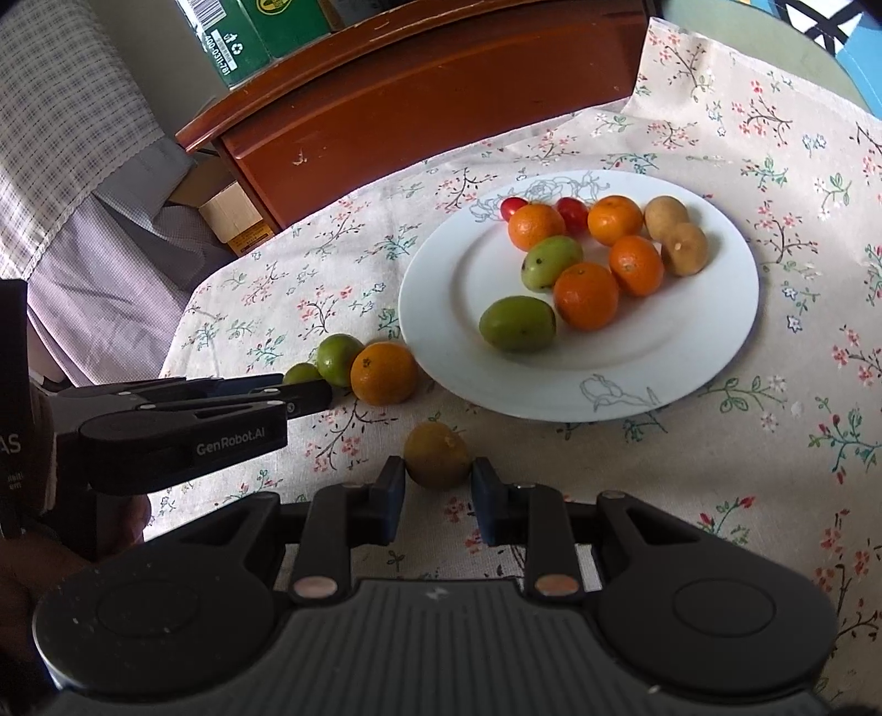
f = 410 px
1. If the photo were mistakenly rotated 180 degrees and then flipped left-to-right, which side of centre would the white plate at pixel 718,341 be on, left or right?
right
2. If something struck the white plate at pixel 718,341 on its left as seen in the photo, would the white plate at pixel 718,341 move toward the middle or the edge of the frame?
the edge
